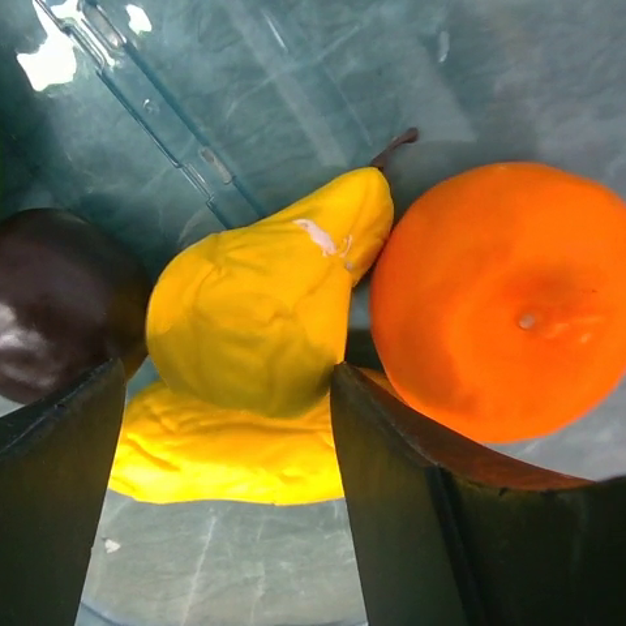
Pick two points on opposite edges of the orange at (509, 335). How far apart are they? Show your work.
Actual size ≈ 8.2 cm
Opposite edges: (509, 163), (509, 441)
Apparent size = 441 − 163 = 278 px
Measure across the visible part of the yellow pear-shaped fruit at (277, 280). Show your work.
Actual size ≈ 4.9 cm
Opposite edges: (188, 248), (348, 307)
Apparent size = √((348 − 188)² + (307 − 248)²) = 171 px
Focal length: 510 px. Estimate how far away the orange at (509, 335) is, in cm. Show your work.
Distance = focal length × actual size ÷ apparent size = 510 × 8.2 ÷ 278 = 15.0 cm
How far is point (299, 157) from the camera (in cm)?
18.0
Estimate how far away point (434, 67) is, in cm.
16.7
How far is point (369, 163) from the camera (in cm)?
18.0
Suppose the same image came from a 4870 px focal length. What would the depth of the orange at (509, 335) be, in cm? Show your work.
Distance = focal length × actual size ÷ apparent size = 4870 × 8.2 ÷ 278 = 143.6 cm
